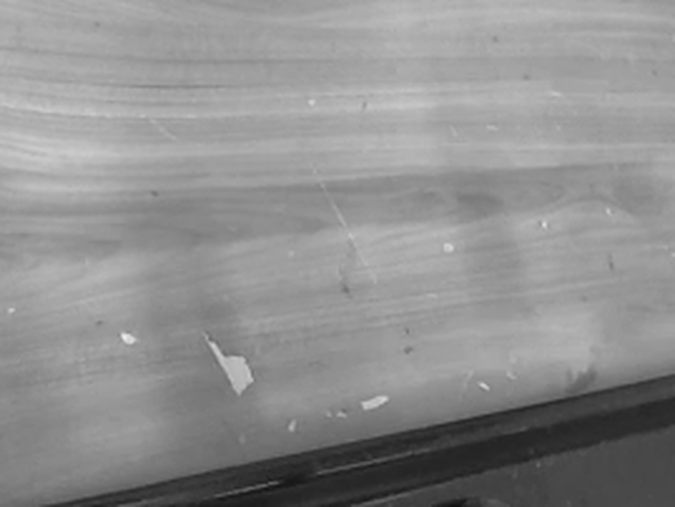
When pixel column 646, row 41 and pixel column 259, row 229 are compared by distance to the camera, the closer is pixel column 259, row 229.
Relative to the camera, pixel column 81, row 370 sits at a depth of 22 centimeters.
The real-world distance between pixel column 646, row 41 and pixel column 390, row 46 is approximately 11 centimeters.
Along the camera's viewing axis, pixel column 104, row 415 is 22 centimeters out.
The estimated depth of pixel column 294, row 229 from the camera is 26 centimeters.
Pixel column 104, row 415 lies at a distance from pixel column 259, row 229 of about 7 centimeters.
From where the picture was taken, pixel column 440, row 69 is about 31 centimeters away.
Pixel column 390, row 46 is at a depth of 30 centimeters.
